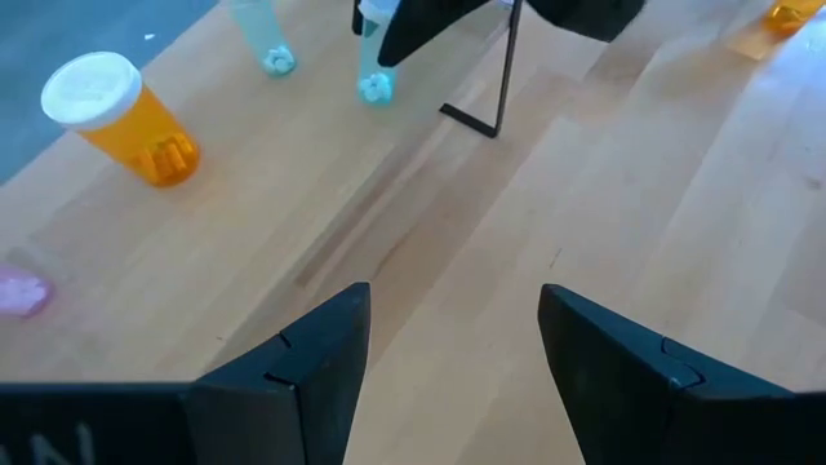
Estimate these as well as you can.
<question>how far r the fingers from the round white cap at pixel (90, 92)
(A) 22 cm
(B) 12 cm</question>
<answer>A</answer>
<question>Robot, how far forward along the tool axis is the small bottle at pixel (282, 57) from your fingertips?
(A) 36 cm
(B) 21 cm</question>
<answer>B</answer>
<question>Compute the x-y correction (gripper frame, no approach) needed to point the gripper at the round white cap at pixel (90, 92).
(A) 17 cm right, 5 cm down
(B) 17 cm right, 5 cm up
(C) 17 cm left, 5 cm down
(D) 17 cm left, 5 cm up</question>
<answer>D</answer>
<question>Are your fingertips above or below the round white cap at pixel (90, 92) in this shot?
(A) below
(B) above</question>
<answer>A</answer>
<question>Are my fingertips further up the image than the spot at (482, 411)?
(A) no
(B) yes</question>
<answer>B</answer>
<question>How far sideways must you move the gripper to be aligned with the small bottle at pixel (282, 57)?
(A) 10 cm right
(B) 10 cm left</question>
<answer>B</answer>
